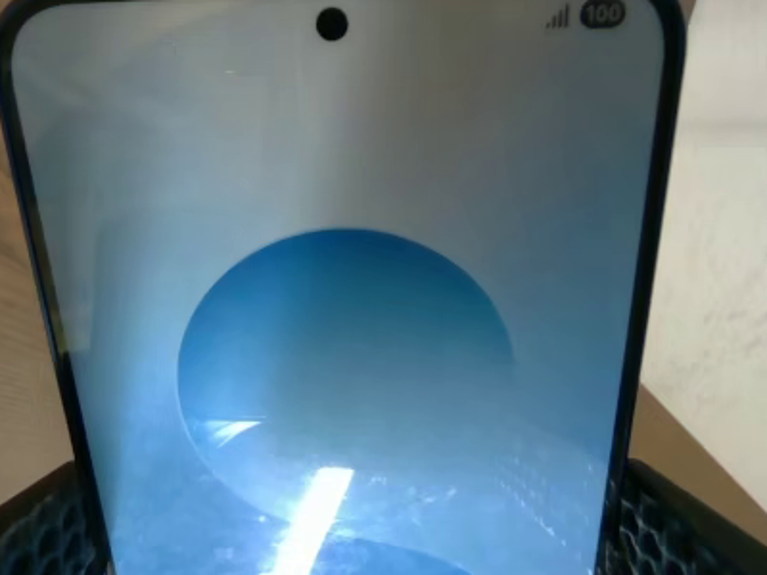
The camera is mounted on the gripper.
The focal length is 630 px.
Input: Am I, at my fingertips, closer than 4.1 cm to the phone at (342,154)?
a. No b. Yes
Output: a. No
